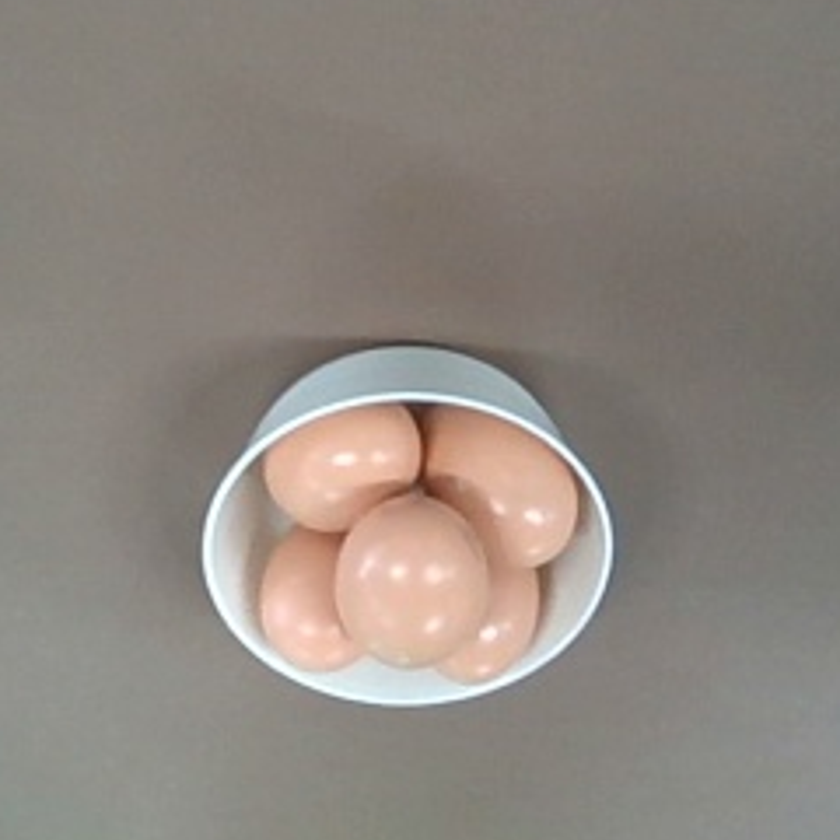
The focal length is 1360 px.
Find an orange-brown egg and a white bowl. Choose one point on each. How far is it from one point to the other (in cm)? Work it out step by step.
Orange-brown egg: pixel (491, 467), depth ≈ 37.4 cm
White bowl: pixel (414, 376), depth ≈ 37.3 cm
Offset across the image ≈ 3.3 cm
Depth offset = 37.4 - 37.3 = 0.1 cm
Total distance = sqrt(offset across the image^2 + depth offset^2) = sqrt(3.3^2 + 0.1^2) = 3.3 cm
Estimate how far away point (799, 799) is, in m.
0.529
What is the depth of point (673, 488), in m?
0.436
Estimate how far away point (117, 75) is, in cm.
35.2
